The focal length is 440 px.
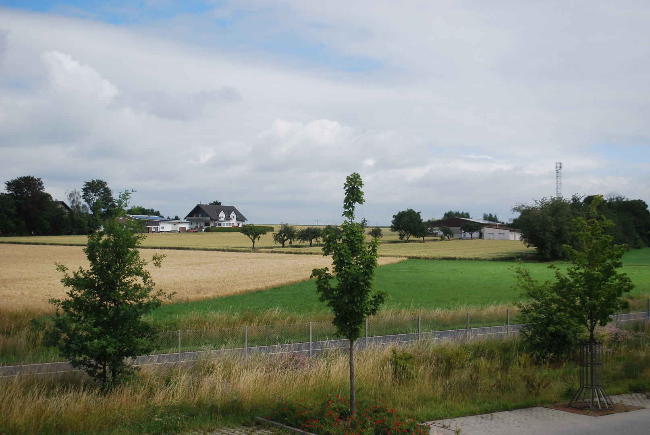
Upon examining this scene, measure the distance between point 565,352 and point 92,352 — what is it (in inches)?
582

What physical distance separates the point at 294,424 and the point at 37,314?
15650 mm

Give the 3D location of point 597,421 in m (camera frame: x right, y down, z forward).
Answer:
(5.61, 4.19, 9.14)

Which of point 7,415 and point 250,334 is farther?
point 250,334

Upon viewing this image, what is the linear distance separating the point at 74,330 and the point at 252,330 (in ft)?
28.7

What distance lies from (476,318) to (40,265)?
44.6 metres

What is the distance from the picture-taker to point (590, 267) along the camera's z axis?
11.4 metres

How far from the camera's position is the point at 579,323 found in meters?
12.1

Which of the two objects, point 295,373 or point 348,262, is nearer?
point 348,262

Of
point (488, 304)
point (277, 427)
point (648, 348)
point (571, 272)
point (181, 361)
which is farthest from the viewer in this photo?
point (488, 304)

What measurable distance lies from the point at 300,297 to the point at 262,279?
9.48 m

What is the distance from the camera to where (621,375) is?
43.0 ft

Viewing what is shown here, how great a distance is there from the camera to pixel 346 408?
890 cm

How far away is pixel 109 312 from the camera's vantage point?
10.3 meters

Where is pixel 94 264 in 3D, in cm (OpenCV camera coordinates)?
(-551, 112, 1062)

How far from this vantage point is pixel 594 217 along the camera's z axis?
499 inches

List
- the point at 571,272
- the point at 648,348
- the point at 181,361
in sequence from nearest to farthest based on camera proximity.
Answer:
1. the point at 571,272
2. the point at 181,361
3. the point at 648,348

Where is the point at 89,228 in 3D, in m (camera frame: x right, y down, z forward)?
(-5.80, 0.28, 10.93)

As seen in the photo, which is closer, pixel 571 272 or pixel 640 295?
pixel 571 272

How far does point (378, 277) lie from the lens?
44.0 metres

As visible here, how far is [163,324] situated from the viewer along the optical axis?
12.8 metres

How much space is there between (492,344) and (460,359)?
11.0 ft

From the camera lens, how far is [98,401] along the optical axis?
9.37 metres
